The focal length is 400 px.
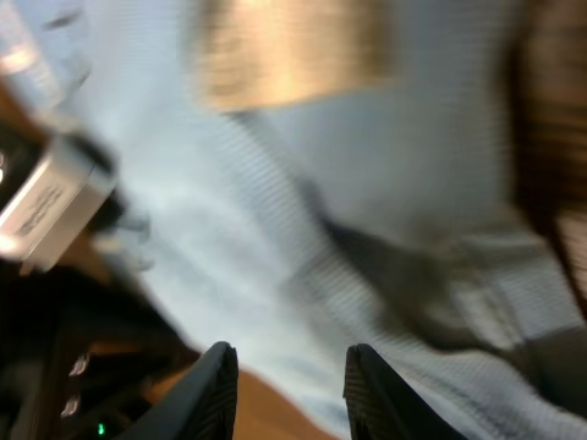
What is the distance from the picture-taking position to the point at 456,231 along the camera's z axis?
10.9 centimetres

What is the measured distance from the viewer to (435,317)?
125mm

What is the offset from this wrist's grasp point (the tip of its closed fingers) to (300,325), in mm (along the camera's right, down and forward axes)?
(4, 8, 64)

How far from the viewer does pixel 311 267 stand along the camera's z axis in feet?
0.462

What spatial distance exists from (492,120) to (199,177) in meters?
0.096

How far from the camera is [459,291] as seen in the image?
11.6cm

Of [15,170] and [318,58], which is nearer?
[318,58]

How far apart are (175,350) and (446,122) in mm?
167

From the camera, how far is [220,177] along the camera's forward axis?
0.457 feet

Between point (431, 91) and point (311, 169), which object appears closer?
point (431, 91)

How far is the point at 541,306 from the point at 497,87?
2.31 inches

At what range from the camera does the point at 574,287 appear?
4.00 inches

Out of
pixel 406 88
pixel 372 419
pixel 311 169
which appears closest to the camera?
pixel 372 419

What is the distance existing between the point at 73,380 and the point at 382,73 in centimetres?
17.3

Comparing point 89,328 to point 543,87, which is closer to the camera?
point 543,87

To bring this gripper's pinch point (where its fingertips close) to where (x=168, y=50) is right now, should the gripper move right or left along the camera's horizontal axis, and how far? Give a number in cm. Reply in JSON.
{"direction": "left", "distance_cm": 3.9}

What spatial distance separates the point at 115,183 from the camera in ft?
0.544

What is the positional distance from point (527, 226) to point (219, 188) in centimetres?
9.6

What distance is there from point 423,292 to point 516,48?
0.072 m

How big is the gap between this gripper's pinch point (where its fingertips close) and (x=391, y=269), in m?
0.049

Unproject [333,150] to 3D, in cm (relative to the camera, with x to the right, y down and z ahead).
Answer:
(1.1, -2.0, 11.4)

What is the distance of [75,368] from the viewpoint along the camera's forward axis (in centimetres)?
16.9

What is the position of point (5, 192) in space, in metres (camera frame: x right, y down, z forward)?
(-0.097, -0.009, 0.131)

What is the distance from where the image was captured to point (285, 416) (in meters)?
0.215

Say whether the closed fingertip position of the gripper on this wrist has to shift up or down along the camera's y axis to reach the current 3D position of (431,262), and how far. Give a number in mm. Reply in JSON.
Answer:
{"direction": "up", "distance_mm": 22}

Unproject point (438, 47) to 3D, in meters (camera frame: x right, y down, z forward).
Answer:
(0.033, -0.039, 0.089)

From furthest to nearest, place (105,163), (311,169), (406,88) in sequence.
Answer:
(105,163) > (311,169) > (406,88)
